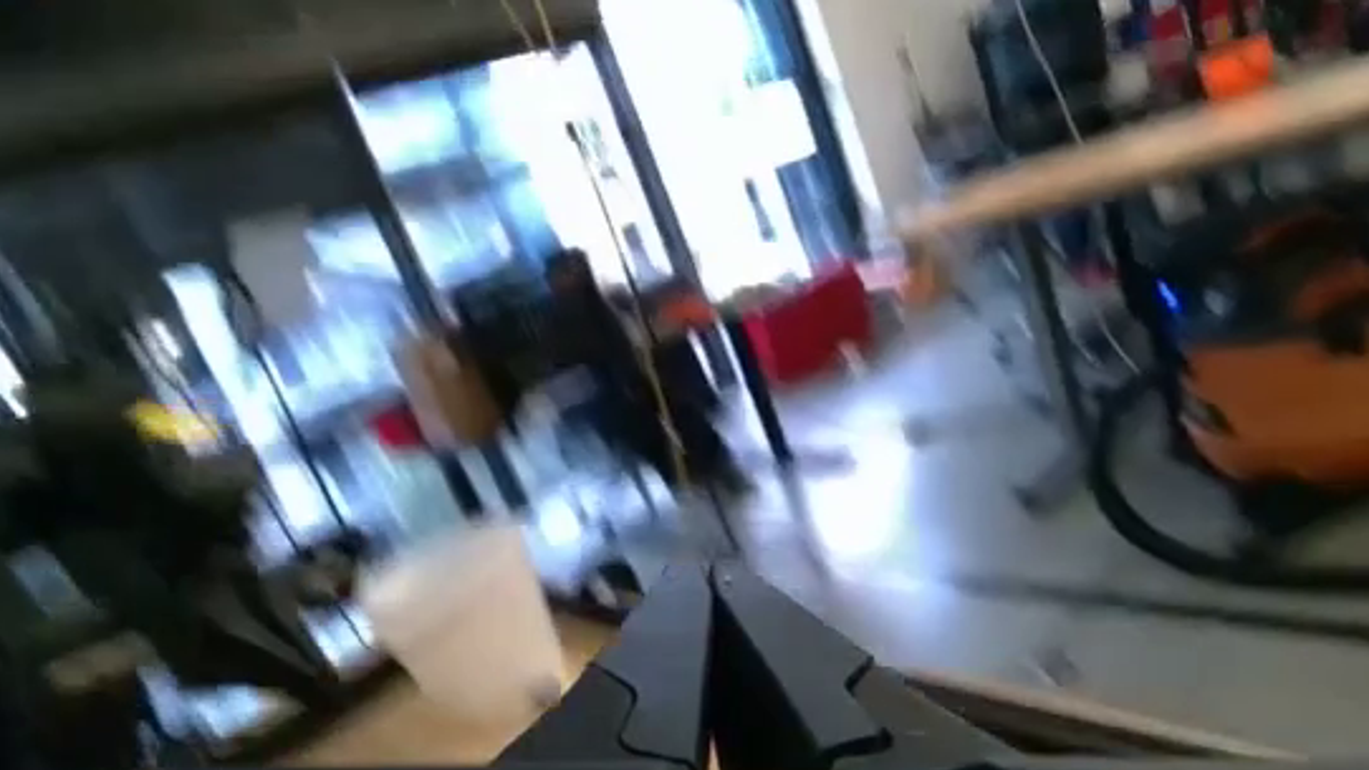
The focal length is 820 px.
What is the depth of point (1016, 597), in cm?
204.1
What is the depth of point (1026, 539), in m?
2.278
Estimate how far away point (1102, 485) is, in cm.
204.7
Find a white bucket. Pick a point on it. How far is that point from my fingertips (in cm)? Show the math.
Where the fingertips would meet: pixel (717, 595), depth ≈ 10.9 cm
White bucket: pixel (455, 607), depth ≈ 60.1 cm
Ahead = object depth - fingertip depth = 60.1 - 10.9 = 49.2 cm
Right of the fingertips ≈ -14.4 cm
Down from the fingertips ≈ 9.2 cm
Total distance = √(ahead² + right² + down²) = √(49.2² + (-14.4)² + 9.2²) = 52.1 cm
